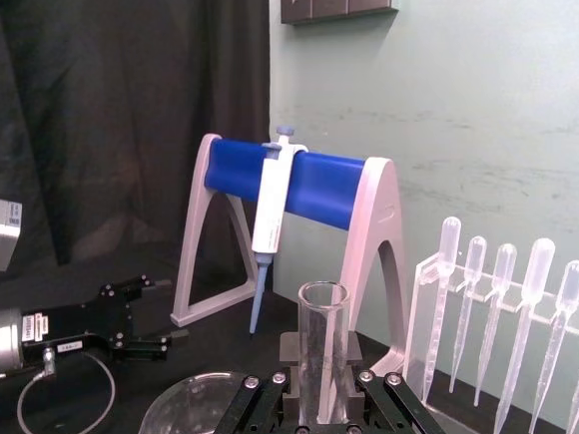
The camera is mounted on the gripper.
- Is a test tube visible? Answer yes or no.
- yes
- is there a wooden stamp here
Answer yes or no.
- no
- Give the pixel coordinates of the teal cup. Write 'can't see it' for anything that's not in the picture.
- can't see it
